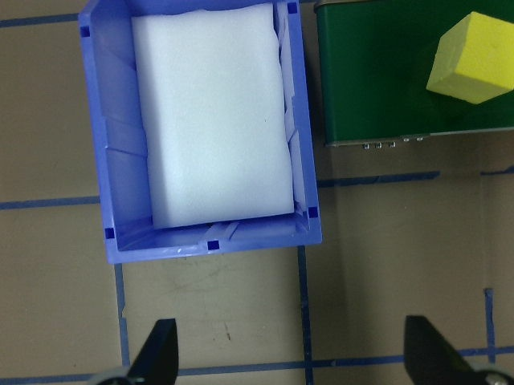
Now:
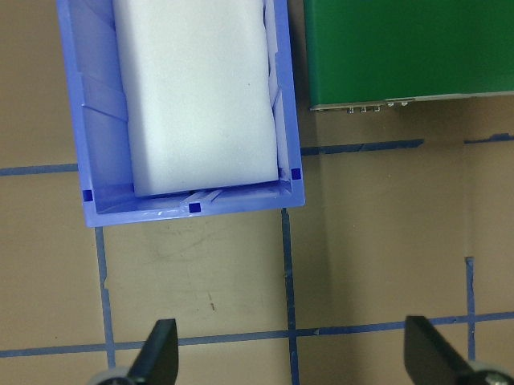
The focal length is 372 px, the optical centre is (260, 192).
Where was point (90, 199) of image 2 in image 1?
[112, 236]
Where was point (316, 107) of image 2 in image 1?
[331, 144]
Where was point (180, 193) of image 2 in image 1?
[198, 225]
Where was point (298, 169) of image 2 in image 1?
[315, 208]
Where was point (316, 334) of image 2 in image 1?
[332, 366]
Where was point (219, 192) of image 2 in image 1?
[236, 225]
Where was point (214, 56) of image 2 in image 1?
[232, 93]
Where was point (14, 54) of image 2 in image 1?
[40, 91]
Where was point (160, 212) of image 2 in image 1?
[179, 250]
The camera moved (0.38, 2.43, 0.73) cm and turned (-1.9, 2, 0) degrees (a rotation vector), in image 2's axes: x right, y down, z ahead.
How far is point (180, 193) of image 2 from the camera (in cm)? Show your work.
Match in image 1: (198, 225)
Lens distortion: small
With the camera's turn undone = (198, 225) rotated by (1.9, -2, 0) degrees = (185, 213)
Shift in y = 213 − 193 = 20 px
Pixels from centre = 213 − 192 = 21 px
Depth = (focal length × move down − pixels from centre × move ahead) ÷ shift = (372 × 2.43 − 21 × 0.73) ÷ 20 = (903.96 − 15.33) ÷ 20 = 888.63 ÷ 20 = 44.4 cm
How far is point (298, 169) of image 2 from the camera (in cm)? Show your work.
Match in image 1: (315, 208)
Lens distortion: small
With the camera's turn undone = (315, 208) rotated by (1.9, -2, 0) degrees = (302, 196)
Shift in y = 196 − 169 = 27 px
Pixels from centre = 196 − 192 = 4 px
Depth = (focal length × move down − pixels from centre × move ahead) ÷ shift = (372 × 2.43 − 4 × 0.73) ÷ 27 = (903.96 − 2.92) ÷ 27 = 901.04 ÷ 27 = 33.4 cm
